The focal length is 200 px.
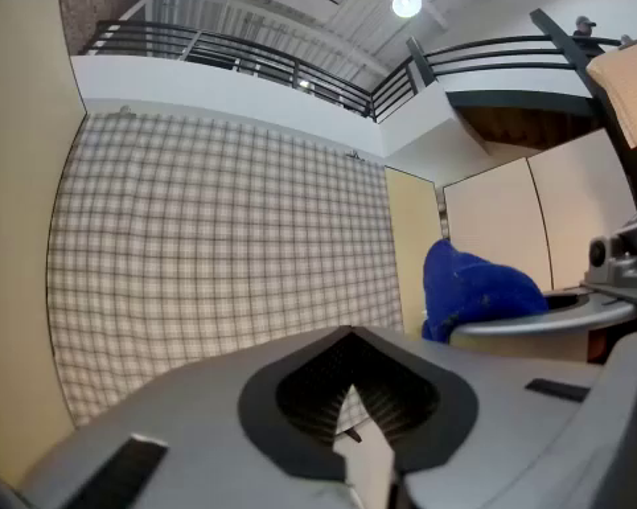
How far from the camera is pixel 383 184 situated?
50.87 inches

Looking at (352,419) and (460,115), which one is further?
(460,115)

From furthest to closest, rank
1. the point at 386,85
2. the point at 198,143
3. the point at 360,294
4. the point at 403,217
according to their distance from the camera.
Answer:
1. the point at 386,85
2. the point at 403,217
3. the point at 360,294
4. the point at 198,143

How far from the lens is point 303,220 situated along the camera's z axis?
3.264 feet

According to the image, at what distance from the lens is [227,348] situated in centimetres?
80.0

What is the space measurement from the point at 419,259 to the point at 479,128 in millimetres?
1811

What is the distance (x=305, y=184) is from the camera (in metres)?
1.001

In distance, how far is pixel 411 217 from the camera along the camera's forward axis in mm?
1435

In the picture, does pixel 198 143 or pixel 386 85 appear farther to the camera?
pixel 386 85

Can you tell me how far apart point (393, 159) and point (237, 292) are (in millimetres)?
1989

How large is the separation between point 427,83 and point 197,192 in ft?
7.370

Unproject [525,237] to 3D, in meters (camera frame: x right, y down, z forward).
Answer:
(1.493, -0.090, 1.000)

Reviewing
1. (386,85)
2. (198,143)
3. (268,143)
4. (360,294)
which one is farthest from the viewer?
(386,85)

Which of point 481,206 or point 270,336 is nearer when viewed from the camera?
point 270,336

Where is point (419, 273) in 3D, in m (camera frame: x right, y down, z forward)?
(0.803, 0.160, 1.470)

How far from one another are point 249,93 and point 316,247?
0.984 m

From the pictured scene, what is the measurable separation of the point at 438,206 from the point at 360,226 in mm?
1023

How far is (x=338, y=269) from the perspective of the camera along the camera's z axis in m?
1.097

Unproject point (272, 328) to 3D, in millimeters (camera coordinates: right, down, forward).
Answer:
(-214, 344, 905)

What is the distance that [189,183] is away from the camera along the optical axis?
73.6 centimetres

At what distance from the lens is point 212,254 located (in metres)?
0.785

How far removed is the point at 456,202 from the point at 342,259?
1.250 m

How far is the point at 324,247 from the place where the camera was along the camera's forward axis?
1.053 meters
